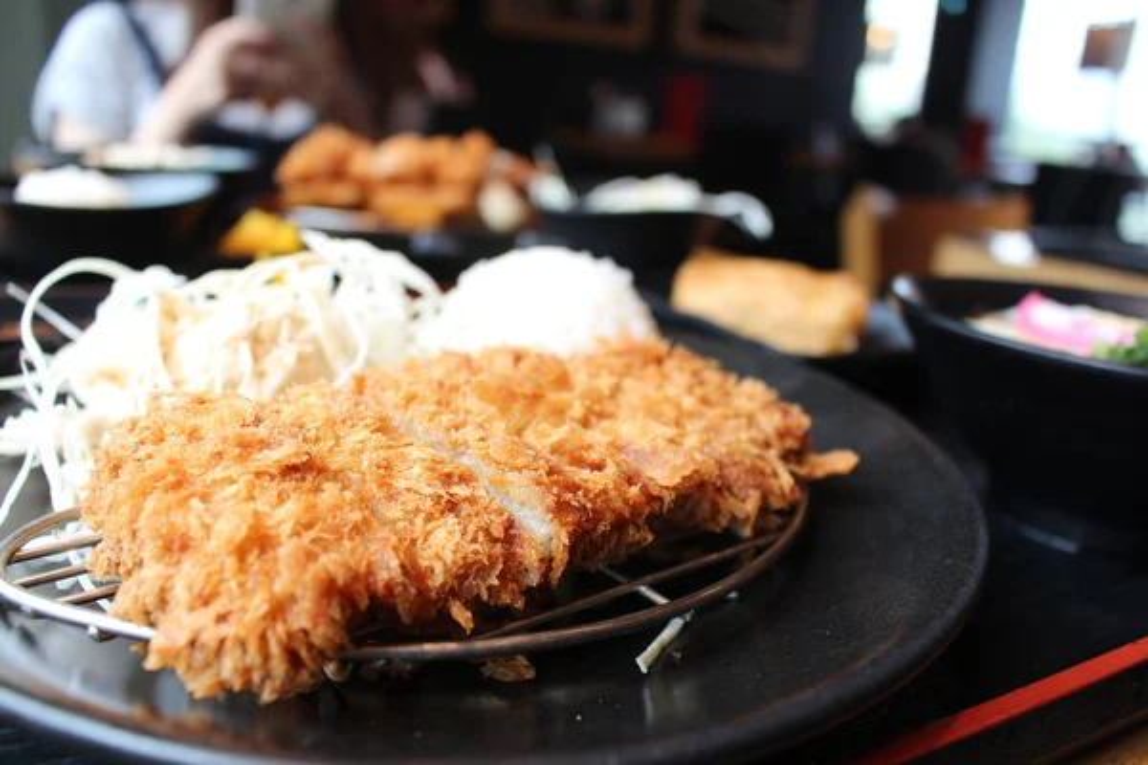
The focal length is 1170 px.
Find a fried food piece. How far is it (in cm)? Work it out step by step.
Location: (421, 498)
Edge pixels: (94, 567), (806, 417)
Apparent size = √((806 − 94)² + (567 − 417)²) = 728 px
Real size ≈ 18.4 cm
Depth = focal length × real size / apparent size = 1170 × 18.4 / 728 = 29.6 cm
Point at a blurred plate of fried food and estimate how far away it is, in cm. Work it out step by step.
Location: (410, 194)
Edge pixels: (276, 174), (532, 211)
Apparent size = √((532 − 276)² + (211 − 174)²) = 259 px
Real size ≈ 15.9 cm
Depth = focal length × real size / apparent size = 1170 × 15.9 / 259 = 71.8 cm
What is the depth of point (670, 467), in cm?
31.5
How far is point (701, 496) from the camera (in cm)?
32.2
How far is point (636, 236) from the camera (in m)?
0.618
